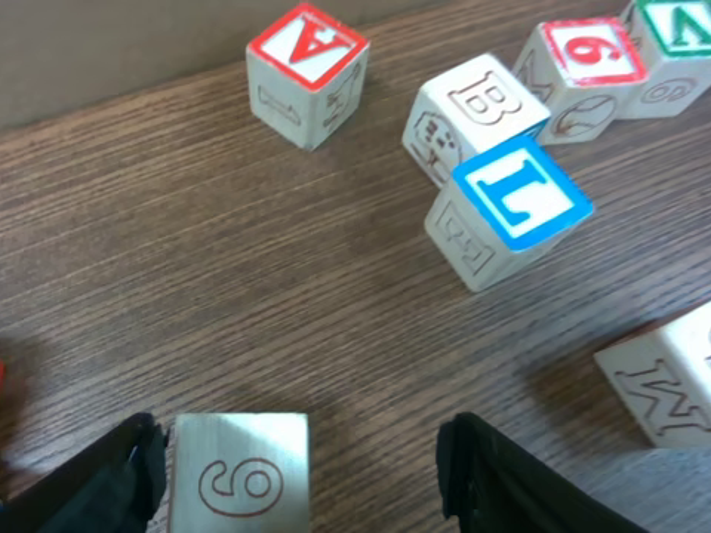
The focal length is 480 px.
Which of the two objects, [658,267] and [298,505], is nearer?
[298,505]

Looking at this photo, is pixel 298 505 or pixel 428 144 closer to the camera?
pixel 298 505

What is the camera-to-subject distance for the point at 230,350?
14.6 cm

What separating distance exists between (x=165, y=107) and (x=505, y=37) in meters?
0.15

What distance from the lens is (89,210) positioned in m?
0.16

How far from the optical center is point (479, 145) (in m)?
0.15

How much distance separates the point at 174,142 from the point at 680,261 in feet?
0.62

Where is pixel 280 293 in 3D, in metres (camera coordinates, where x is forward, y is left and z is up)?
(0.155, 0.025, -0.009)

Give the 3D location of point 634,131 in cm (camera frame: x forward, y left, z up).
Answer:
(20.4, -11.2, 5.5)

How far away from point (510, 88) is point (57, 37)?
0.480 ft

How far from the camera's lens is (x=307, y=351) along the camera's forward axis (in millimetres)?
149

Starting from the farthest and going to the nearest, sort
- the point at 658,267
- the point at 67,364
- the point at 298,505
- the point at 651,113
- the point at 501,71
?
the point at 651,113
the point at 658,267
the point at 501,71
the point at 67,364
the point at 298,505

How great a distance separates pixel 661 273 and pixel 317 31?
14.4 centimetres

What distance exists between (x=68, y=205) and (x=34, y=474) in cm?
8.7

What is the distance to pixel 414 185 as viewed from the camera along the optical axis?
17.8cm

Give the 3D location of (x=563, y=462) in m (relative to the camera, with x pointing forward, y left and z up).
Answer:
(0.145, -0.060, -0.057)

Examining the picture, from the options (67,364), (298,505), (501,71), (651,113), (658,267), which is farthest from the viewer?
(651,113)

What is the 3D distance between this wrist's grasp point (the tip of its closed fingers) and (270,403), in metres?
0.05

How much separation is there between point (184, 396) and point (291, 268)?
5.2 centimetres

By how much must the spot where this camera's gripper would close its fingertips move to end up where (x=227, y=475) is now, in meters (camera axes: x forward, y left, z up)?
(0.005, 0.017, -0.011)

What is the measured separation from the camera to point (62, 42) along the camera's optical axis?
149 millimetres

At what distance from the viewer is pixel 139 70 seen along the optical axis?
0.17 m

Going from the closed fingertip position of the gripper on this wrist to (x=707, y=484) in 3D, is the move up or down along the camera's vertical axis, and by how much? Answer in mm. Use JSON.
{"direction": "down", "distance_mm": 30}

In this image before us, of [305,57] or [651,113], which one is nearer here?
[305,57]

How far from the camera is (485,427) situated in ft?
0.28

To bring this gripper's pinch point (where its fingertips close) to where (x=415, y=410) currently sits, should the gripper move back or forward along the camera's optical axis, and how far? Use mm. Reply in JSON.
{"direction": "forward", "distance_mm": 51}

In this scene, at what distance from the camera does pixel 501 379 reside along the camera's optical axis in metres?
0.15
